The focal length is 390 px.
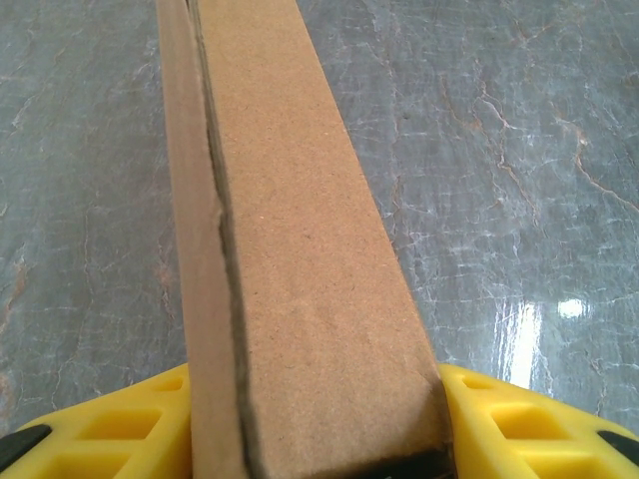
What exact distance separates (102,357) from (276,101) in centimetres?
21.4

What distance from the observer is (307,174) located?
102 millimetres

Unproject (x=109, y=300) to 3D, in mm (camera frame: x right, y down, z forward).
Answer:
(-139, 41, 264)

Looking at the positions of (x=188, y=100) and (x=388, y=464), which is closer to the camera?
(x=388, y=464)

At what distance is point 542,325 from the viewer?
26.0 centimetres

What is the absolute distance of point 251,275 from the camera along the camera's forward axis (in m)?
0.08

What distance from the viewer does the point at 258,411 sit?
2.69 inches

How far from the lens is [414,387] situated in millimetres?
77

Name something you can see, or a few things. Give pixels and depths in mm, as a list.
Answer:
- box [300,231]: 92 mm

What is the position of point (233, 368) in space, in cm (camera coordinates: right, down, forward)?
(-1.5, 2.4, 7.3)

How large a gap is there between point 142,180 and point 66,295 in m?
0.10

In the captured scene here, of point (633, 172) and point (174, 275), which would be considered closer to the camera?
point (174, 275)

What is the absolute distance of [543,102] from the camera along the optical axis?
0.36 meters

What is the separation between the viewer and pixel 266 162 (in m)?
0.10

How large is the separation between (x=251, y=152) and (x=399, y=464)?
0.08 metres

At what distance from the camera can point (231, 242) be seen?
3.36 inches

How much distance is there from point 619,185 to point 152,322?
0.37 meters

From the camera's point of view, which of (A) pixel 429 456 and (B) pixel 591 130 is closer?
(A) pixel 429 456
